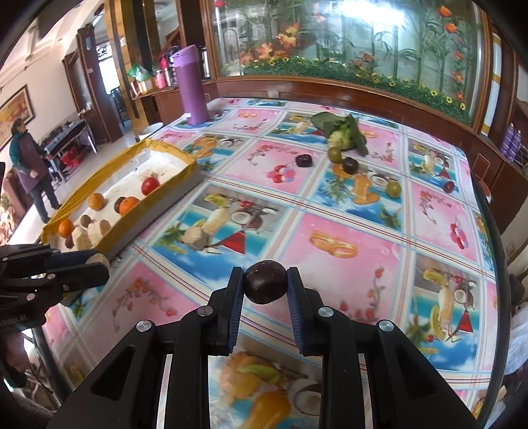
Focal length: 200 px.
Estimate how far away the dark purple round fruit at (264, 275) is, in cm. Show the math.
True size ≈ 2.6 cm
Edges: (263, 260), (267, 303)
Size in pixels = sqrt((267 - 263)^2 + (303 - 260)^2) = 43 px
Distance = focal length * true size / size in pixels = 200 * 2.6 / 43 = 12.1 cm
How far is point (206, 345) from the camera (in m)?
0.065
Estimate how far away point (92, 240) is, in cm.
20.3
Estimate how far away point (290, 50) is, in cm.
92.0
